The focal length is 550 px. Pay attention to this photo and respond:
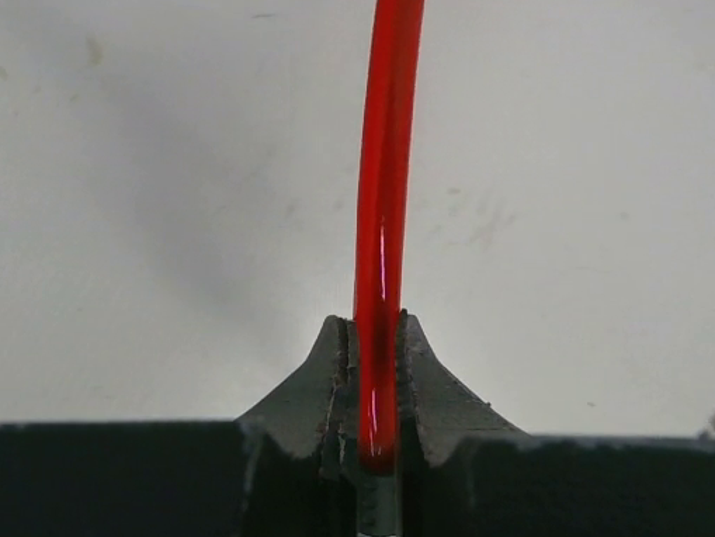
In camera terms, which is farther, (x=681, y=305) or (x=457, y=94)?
(x=681, y=305)

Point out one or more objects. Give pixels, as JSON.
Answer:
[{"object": "red cable", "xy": [394, 128]}]

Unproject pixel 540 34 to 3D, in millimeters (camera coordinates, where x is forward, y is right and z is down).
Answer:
(320, 109, -139)

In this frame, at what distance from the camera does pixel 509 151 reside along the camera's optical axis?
0.321 m

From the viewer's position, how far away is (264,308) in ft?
0.973

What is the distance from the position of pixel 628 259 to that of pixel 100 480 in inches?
14.40

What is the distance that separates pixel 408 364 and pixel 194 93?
227 millimetres

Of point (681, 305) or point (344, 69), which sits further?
point (681, 305)

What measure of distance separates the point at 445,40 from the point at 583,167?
11.5cm

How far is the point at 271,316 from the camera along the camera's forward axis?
11.72 inches

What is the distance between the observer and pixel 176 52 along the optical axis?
277 millimetres

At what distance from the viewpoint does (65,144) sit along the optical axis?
0.269 m

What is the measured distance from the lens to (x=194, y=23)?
0.278m

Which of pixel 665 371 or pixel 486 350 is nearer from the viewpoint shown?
pixel 486 350

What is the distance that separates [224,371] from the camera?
29.4 centimetres

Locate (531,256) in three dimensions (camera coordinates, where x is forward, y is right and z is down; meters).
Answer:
(0.330, 0.106, -0.007)

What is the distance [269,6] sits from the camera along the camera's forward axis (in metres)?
0.285

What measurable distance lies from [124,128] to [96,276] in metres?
0.074
